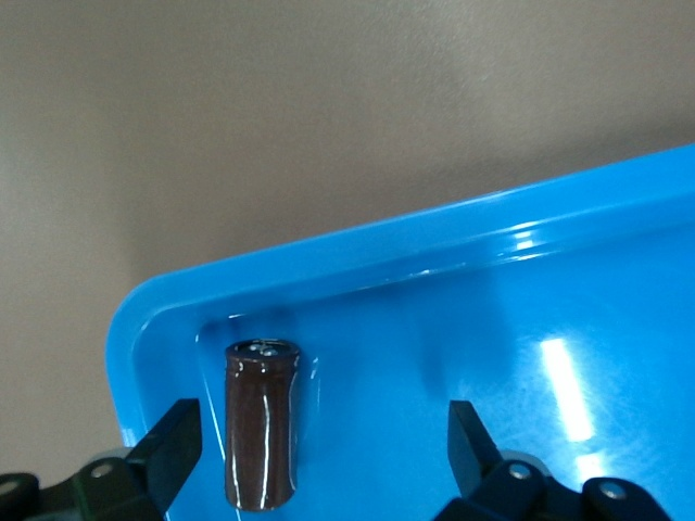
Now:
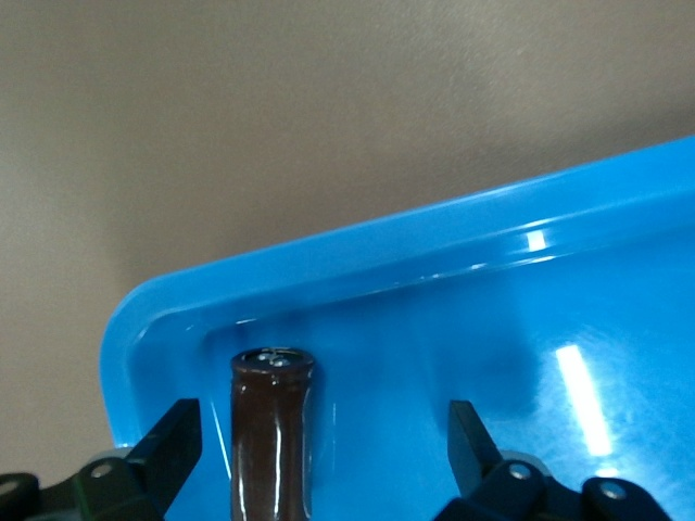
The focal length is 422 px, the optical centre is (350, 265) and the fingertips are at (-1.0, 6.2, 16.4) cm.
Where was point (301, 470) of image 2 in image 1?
[287, 449]
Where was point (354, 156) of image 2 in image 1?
[337, 168]
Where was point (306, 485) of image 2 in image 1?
[292, 463]
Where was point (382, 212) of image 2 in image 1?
[364, 218]
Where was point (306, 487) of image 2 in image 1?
[292, 465]
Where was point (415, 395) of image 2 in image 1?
[400, 383]
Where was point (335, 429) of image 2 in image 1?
[320, 412]
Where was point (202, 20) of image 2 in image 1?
[199, 36]
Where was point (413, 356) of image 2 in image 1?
[397, 347]
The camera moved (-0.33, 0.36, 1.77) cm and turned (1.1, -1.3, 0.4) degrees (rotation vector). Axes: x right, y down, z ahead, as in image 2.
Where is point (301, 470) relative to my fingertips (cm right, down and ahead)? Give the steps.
In image 1: (287, 449)
Lens distortion: small, but the parallax is too slight for a reliable depth
Depth: about 14.6 cm
Right of the camera = (x - centre x) * depth / focal length = (301 - 350) * 14.6 / 422 = -1.7 cm
Down from the camera = (y - centre y) * depth / focal length = (470 - 265) * 14.6 / 422 = 7.1 cm
Offset = (right, down, depth) - fingertips = (-1.7, 7.1, 14.6) - (-1.0, 6.2, 16.4) = (-0.7, 0.9, -1.8) cm
Between the fingers? yes
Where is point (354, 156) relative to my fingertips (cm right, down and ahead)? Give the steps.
In image 1: (337, 168)
Lens distortion: small
Corrected for the turn = (337, 168) rotated by (-1.1, 1.3, -0.4) degrees = (346, 177)
Disparity in y = 177 - 156 = 21 px
Pixels from centre = 177 - 265 = -88 px
Depth = (focal length * move down - pixels from centre * move ahead) / disparity = (422 * 0.36 - (-88) * 1.77) / 21 = (151.92 - (-155.76)) / 21 = 307.68 / 21 = 14.7 cm
Right of the camera = (x - centre x) * depth / focal length = (354 - 350) * 14.7 / 422 = 0.1 cm
Down from the camera = (y - centre y) * depth / focal length = (156 - 265) * 14.7 / 422 = -3.8 cm
Offset = (right, down, depth) - fingertips = (0.1, -3.8, 14.7) - (-1.0, 6.2, 16.4) = (1.1, -10.0, -1.7) cm
Between the fingers? no
